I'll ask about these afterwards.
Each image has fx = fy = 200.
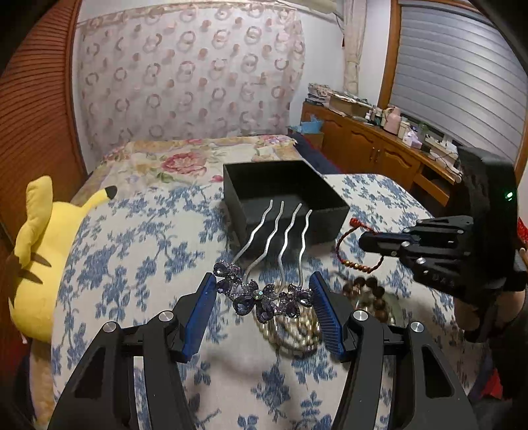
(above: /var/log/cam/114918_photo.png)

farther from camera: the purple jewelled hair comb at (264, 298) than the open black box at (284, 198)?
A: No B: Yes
A: No

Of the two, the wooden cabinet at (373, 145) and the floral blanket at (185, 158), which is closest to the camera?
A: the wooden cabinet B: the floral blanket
B: the floral blanket

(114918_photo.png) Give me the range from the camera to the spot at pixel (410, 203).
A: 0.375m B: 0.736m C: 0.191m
A: 0.375m

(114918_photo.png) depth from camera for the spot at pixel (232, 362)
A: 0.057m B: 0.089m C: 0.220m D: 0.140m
D: 0.140m

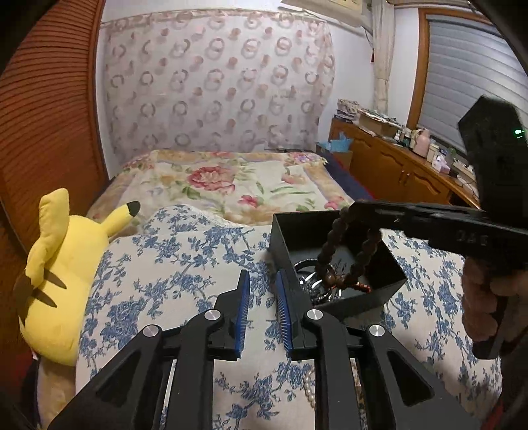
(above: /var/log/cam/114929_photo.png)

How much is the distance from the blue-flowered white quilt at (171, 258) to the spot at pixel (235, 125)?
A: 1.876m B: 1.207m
A: 1.876m

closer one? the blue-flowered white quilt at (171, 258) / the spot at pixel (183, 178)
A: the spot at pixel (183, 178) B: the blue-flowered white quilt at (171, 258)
B: the blue-flowered white quilt at (171, 258)

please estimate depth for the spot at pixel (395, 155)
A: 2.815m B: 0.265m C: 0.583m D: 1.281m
D: 1.281m

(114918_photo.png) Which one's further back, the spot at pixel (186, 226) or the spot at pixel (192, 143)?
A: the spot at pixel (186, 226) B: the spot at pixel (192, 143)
B: the spot at pixel (192, 143)

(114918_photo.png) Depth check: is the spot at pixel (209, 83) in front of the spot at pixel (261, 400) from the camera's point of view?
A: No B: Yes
A: No

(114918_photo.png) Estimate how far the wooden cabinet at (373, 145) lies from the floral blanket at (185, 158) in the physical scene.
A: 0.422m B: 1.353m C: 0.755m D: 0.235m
B: 1.353m

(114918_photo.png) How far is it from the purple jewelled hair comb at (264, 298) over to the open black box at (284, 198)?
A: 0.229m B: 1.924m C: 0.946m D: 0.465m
A: 0.229m

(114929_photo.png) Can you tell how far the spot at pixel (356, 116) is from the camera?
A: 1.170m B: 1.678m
B: 1.678m

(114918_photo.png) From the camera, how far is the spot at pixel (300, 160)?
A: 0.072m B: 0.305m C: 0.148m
B: 0.305m

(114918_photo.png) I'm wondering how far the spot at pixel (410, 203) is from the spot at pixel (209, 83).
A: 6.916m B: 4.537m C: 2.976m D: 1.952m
D: 1.952m

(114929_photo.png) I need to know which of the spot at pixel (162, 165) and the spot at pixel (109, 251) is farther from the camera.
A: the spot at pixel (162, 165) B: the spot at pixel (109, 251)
A: the spot at pixel (162, 165)

